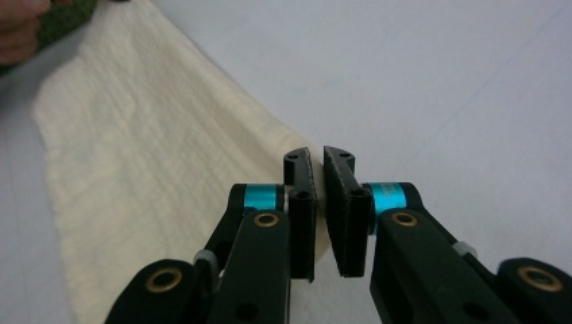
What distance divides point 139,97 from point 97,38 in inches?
5.76

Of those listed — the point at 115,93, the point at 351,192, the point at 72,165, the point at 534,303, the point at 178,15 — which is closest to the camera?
the point at 534,303

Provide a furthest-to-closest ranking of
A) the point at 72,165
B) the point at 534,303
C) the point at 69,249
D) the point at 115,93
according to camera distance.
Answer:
the point at 115,93 > the point at 72,165 > the point at 69,249 > the point at 534,303

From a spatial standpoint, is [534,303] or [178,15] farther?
[178,15]

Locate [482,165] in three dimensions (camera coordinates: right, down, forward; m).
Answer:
(0.096, 0.002, 0.142)

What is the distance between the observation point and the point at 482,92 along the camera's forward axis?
0.164 m

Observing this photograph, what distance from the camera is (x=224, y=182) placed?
17.5 centimetres

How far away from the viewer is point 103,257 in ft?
0.558

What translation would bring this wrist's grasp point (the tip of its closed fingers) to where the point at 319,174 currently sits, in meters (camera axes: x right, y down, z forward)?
(0.005, -0.001, 0.007)

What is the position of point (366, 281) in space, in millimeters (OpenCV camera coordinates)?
(35, 52, 128)

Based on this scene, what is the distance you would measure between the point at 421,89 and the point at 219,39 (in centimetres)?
18.1

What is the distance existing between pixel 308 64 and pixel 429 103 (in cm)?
9.0

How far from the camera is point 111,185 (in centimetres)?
20.1

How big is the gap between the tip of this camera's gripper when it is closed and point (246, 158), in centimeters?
7.4

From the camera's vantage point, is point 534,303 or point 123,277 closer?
point 534,303

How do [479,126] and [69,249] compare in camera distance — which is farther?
[69,249]

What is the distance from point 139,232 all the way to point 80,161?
3.84 inches

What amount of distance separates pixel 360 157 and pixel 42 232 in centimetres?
21.1

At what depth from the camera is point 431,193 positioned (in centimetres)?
14.1

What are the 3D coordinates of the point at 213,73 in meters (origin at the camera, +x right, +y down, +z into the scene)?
(-0.055, -0.068, 0.225)

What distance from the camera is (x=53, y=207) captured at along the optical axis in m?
0.204

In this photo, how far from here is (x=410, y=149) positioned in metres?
0.157

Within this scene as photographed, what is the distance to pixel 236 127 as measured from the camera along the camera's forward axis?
0.189 meters

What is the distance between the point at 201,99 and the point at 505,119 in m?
0.189

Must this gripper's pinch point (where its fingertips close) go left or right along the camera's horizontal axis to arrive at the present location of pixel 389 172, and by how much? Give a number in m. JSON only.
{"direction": "right", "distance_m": 0.045}

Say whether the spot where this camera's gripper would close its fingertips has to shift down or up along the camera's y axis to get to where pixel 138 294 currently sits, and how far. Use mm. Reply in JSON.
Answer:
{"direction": "down", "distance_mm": 17}

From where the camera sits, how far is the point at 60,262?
176 mm
